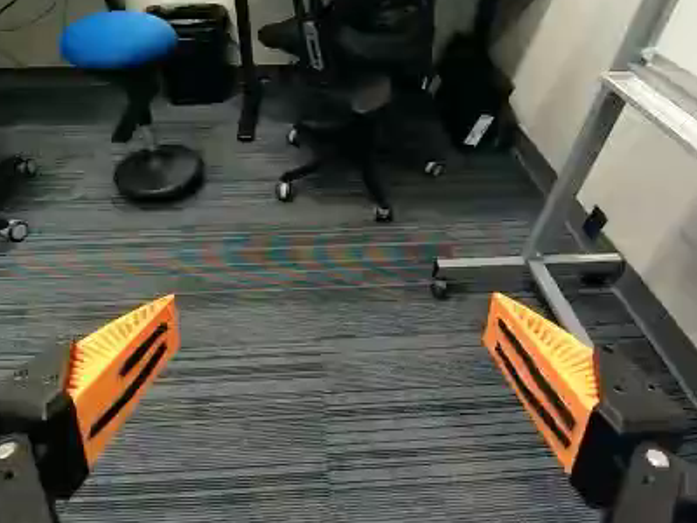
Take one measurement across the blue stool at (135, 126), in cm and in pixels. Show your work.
Actual span ≈ 60.5 cm
Endpoints: (112, 12), (151, 201)
Span in pixels = √((151 − 112)² + (201 − 12)²) = 193 px
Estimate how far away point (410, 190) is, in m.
1.595
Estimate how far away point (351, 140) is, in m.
1.742
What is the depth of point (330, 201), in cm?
154.5
